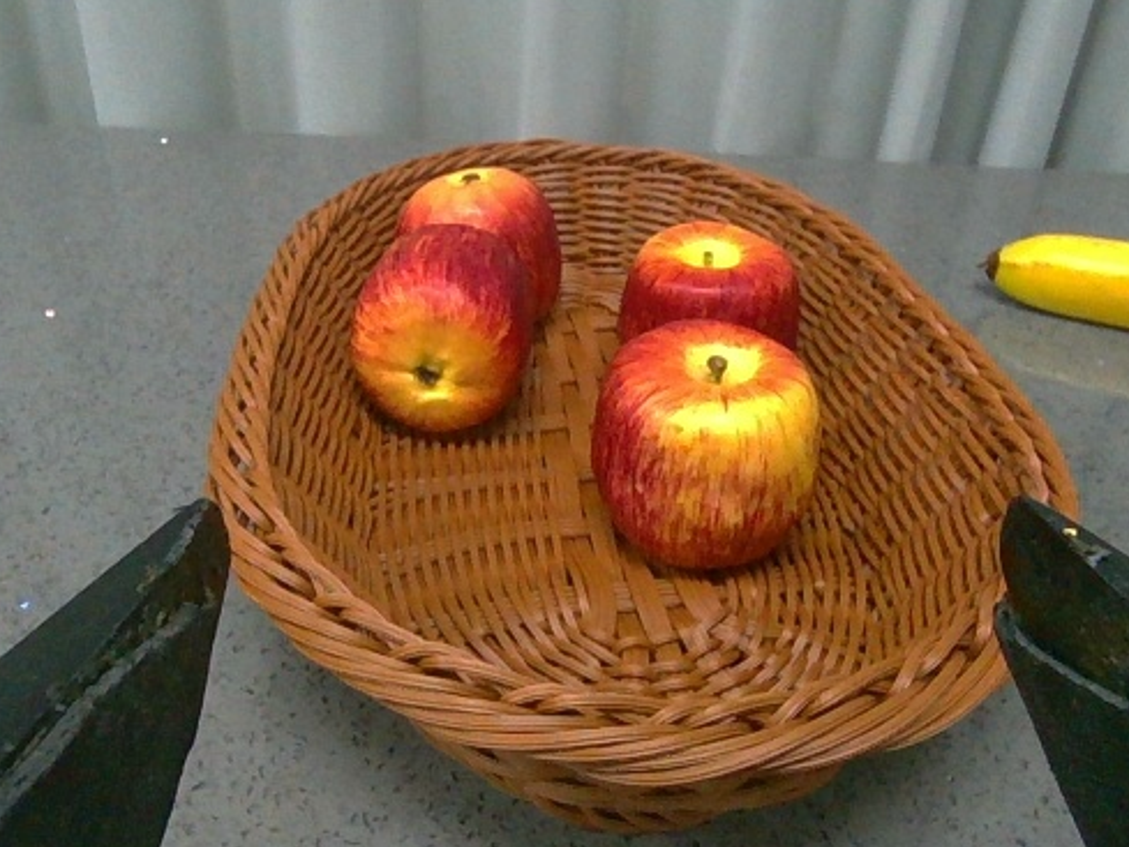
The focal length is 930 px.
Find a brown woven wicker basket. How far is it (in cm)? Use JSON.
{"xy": [458, 578], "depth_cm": 27.5}
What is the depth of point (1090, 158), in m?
0.674
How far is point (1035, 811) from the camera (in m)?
0.228
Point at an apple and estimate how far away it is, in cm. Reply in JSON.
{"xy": [705, 444], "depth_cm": 25.2}
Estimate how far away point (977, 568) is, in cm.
23.6
